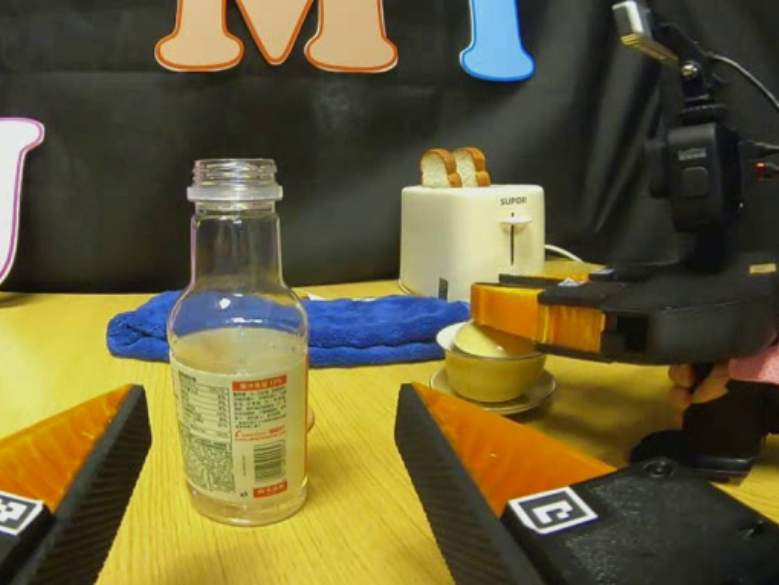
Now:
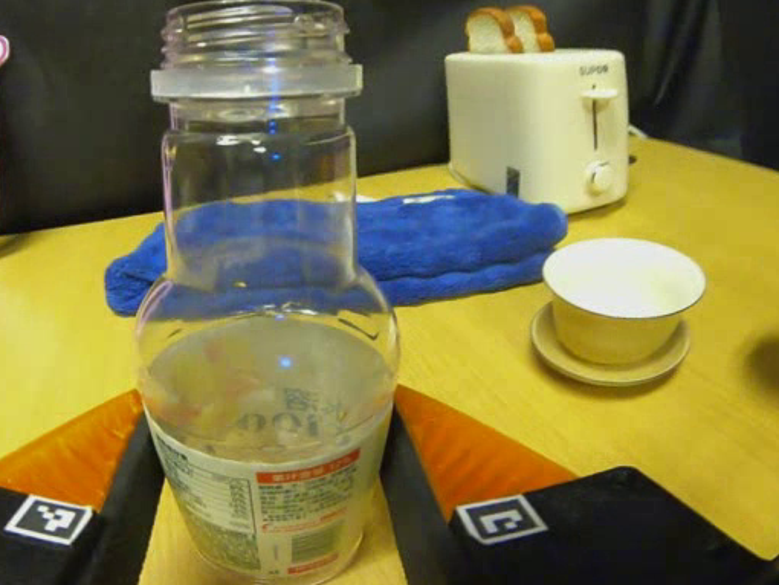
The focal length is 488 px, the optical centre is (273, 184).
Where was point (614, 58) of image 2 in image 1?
[534, 191]
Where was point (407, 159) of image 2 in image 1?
[366, 272]
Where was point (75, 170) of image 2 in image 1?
[83, 247]
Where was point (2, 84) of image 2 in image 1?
[32, 164]
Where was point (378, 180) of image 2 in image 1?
[336, 288]
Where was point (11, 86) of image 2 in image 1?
[39, 167]
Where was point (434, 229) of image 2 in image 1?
[371, 317]
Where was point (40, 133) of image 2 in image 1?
[57, 210]
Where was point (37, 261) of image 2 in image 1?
[40, 314]
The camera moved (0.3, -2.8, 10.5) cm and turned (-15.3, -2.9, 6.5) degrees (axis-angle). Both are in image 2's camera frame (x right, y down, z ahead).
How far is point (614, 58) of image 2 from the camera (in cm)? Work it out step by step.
In image 1: (534, 191)
Lens distortion: too large to triangulate
Estimated depth ≈ 32.8 cm
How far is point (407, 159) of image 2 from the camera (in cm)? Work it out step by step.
In image 1: (366, 272)
Lens distortion: too large to triangulate
Estimated depth ≈ 59.2 cm
